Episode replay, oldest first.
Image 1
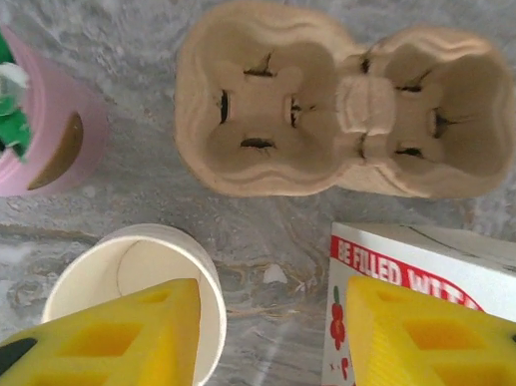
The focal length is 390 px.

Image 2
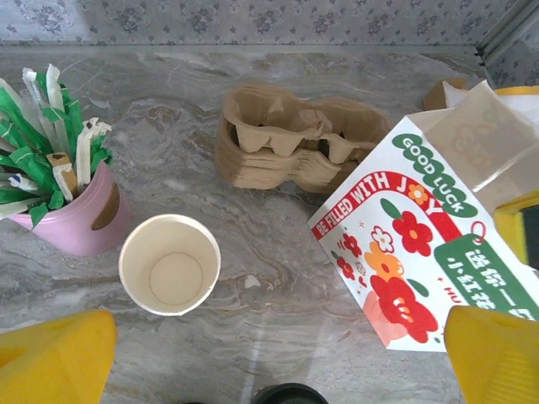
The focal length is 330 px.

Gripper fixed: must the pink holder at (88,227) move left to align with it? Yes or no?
no
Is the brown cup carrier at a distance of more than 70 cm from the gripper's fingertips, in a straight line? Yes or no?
no
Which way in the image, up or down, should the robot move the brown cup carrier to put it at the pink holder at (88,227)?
down
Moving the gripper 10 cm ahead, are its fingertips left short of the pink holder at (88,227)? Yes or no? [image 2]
yes
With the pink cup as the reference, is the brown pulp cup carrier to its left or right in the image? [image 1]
right
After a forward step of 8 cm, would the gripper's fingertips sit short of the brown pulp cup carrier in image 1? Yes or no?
yes
